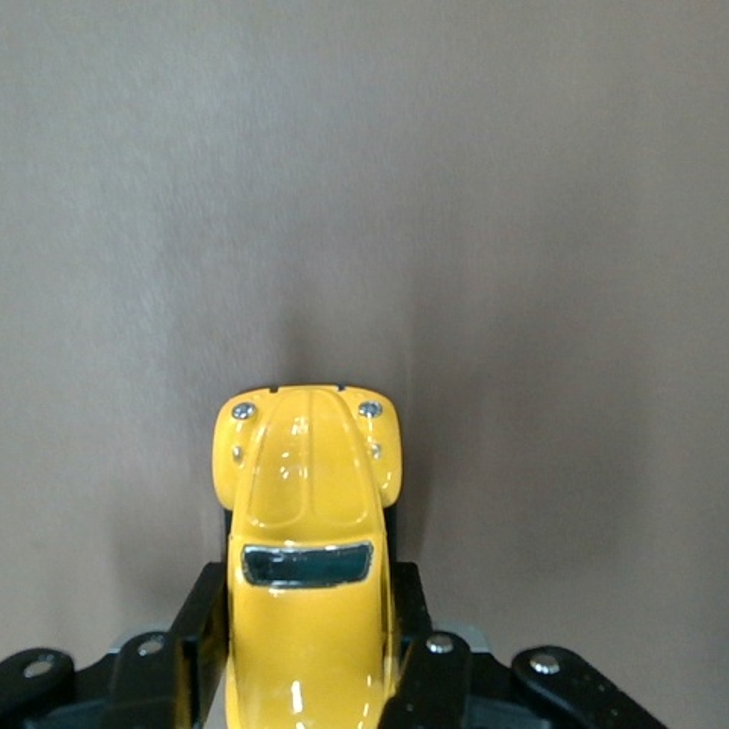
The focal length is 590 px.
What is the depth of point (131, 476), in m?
0.158
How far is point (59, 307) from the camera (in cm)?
15.3
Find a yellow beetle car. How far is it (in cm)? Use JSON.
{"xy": [306, 454], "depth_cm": 13.5}
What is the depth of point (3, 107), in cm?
14.7
